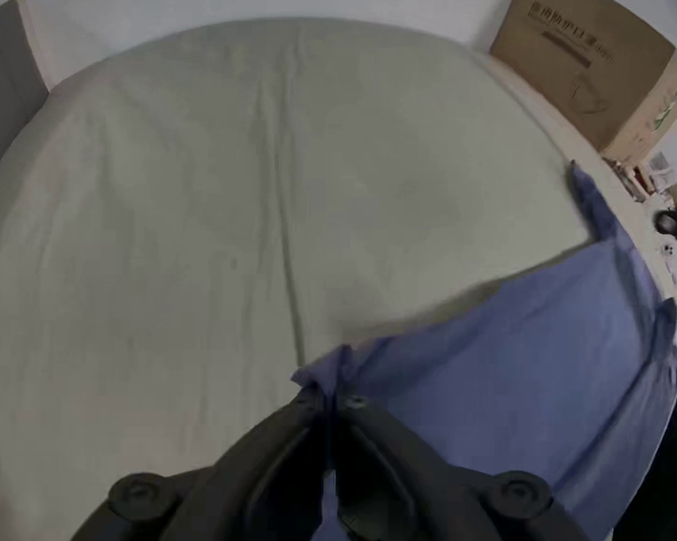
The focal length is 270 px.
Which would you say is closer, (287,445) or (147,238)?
(287,445)

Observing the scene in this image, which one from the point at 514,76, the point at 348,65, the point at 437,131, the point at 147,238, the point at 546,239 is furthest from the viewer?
the point at 514,76

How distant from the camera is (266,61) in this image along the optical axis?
0.292 metres

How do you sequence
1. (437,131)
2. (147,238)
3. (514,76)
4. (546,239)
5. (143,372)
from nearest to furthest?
1. (143,372)
2. (147,238)
3. (546,239)
4. (437,131)
5. (514,76)

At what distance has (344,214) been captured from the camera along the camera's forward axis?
18.7 centimetres

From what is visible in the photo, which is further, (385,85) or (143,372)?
(385,85)

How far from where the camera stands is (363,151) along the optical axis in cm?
22.0

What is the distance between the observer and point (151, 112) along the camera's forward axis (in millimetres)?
224

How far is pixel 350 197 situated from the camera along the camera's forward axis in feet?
0.638

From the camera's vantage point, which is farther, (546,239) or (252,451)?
(546,239)

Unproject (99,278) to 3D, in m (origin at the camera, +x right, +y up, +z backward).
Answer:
(-0.170, -0.005, -0.141)

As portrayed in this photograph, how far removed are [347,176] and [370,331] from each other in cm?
12.2

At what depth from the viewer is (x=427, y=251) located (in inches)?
7.23

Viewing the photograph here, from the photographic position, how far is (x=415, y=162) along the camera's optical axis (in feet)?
0.732

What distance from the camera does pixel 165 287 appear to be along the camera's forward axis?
14.7cm

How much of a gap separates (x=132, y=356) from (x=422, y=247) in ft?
0.674

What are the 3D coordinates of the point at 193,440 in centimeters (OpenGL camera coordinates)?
(-7.9, -9.4, -11.4)

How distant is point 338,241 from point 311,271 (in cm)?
2.8

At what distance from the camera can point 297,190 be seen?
0.626 feet

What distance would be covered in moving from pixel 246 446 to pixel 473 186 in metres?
0.255

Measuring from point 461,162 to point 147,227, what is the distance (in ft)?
0.924

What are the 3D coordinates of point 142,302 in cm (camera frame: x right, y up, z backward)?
(-12.5, -2.0, -14.1)

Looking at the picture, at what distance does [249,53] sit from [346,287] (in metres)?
0.391
